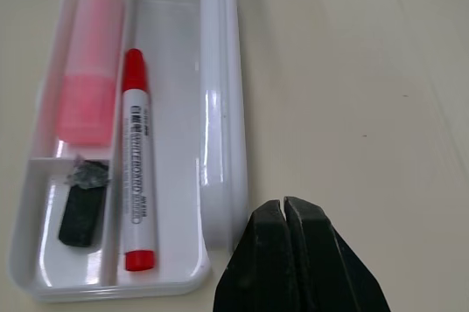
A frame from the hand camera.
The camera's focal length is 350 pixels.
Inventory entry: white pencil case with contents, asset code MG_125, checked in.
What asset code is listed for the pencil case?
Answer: MG_125
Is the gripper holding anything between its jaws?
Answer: No, the jaws are not holding anything.
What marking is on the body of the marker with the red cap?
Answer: It has dark printed lettering running along its white body.
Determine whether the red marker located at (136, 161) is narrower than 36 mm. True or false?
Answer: true
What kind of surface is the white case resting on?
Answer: A plain, light beige surface
